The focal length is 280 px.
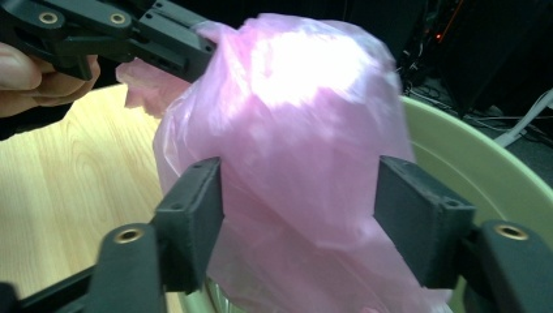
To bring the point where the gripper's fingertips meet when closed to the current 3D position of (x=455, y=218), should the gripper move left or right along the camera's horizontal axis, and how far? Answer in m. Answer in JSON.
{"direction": "right", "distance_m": 0.034}

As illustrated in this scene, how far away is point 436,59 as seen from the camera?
187.1 cm

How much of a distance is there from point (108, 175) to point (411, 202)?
0.393 m

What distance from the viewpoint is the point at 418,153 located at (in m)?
0.227

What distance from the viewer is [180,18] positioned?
12.7 cm

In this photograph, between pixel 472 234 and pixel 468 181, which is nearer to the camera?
pixel 472 234

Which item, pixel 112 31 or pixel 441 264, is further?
pixel 112 31

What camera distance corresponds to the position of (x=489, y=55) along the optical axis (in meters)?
1.395

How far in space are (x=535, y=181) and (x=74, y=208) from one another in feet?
1.420

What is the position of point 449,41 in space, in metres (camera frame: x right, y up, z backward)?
(1.083, 0.721, -1.758)

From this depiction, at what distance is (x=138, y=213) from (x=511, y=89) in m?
2.048

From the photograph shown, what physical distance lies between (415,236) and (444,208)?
0.045 ft

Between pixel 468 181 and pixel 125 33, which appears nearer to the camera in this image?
pixel 125 33

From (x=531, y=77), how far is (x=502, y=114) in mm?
253

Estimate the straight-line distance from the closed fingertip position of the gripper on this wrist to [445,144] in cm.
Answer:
15.4

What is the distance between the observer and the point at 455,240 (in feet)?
0.222

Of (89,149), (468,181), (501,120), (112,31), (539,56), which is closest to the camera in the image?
(112,31)

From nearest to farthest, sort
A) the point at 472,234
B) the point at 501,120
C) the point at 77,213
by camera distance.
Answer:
1. the point at 472,234
2. the point at 77,213
3. the point at 501,120

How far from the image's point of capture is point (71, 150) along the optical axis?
0.394m

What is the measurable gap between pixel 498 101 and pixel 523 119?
0.749 ft

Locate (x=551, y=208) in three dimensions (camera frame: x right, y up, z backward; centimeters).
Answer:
(15.8, -3.0, -16.2)

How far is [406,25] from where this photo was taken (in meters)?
1.389

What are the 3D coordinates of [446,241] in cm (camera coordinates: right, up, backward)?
(4.1, -2.1, -6.8)

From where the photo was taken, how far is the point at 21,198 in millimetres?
335

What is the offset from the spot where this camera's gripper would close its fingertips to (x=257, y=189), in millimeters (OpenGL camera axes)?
(-15, -5, 13)

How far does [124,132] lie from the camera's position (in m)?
0.431

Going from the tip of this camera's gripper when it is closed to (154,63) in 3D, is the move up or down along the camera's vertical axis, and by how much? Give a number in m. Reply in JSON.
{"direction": "up", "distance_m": 0.048}
